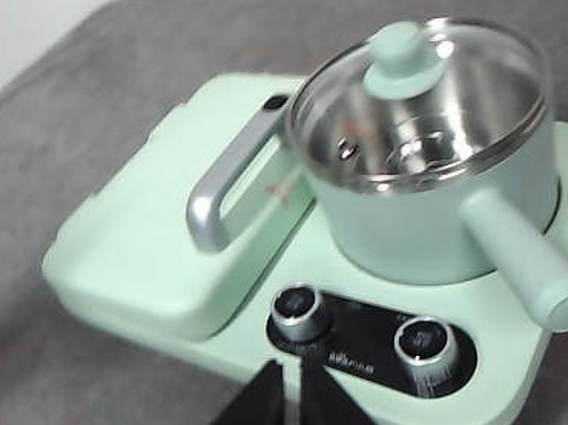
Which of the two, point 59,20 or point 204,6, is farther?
point 59,20

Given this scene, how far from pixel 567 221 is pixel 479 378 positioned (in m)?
0.123

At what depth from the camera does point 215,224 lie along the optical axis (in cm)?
45.5

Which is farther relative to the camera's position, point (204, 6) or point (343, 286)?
point (204, 6)

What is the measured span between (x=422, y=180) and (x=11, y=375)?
1.291 ft

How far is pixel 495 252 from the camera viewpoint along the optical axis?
0.349 m

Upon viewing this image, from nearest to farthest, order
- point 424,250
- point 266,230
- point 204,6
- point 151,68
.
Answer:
point 424,250 → point 266,230 → point 151,68 → point 204,6

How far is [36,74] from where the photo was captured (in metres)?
1.007

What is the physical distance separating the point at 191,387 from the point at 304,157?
20.1 centimetres

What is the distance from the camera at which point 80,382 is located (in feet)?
1.776

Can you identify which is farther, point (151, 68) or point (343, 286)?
point (151, 68)

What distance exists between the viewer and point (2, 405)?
552 millimetres

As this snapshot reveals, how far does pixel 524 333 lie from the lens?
1.250 feet

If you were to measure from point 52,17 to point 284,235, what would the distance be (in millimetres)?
942

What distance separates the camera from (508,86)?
1.300 feet

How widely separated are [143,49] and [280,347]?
25.03 inches

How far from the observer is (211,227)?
0.454 meters

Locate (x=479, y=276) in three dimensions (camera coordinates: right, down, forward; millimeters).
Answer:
(118, 39, 417)

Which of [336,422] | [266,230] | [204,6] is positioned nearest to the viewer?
[336,422]

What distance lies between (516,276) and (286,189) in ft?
0.663

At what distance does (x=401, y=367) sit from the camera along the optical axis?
0.391 meters

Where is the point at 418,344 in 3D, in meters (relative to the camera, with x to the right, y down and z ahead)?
(0.074, 0.073, 0.379)

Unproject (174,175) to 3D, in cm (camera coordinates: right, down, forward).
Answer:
(-8.7, -2.9, 54.7)
